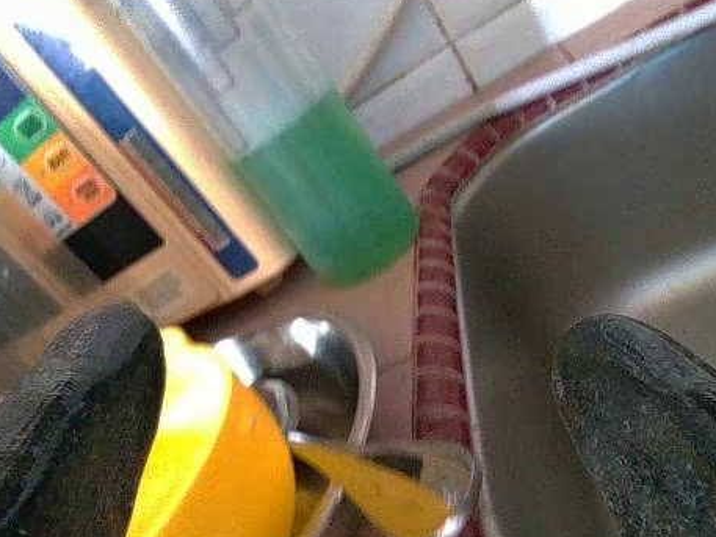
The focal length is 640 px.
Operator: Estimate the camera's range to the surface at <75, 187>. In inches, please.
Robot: 12.1in
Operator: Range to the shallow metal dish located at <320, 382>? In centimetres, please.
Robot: 22.5cm
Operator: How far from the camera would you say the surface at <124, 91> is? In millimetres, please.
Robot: 282mm
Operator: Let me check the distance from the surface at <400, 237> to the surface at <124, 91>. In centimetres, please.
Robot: 14.4cm
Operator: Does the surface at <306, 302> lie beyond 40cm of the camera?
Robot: No
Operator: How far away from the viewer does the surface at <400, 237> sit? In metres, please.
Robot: 0.310m
